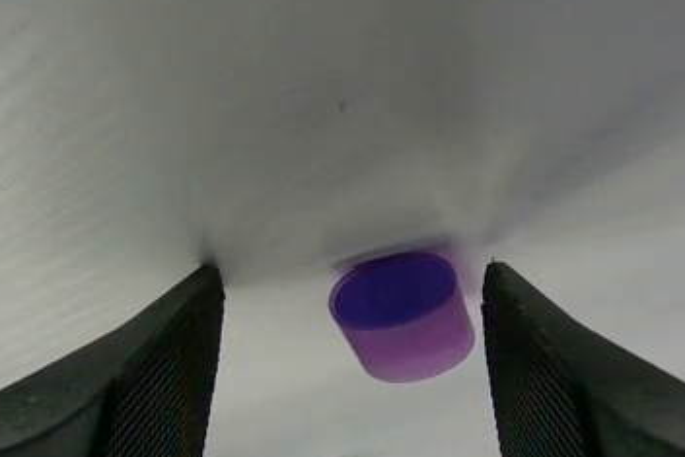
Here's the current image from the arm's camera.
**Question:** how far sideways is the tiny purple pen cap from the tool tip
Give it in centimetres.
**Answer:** 1.1 cm right.

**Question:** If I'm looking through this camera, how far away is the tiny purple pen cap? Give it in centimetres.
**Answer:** 14.5 cm.

